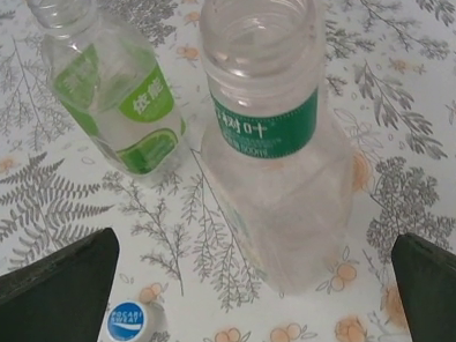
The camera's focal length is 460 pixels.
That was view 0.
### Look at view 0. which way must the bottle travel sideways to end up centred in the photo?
right

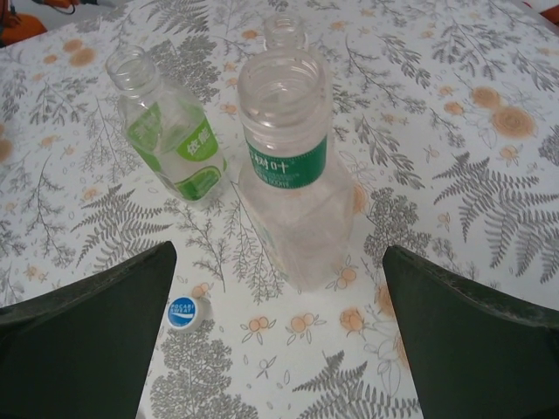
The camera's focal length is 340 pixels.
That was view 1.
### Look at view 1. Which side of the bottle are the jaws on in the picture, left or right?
right

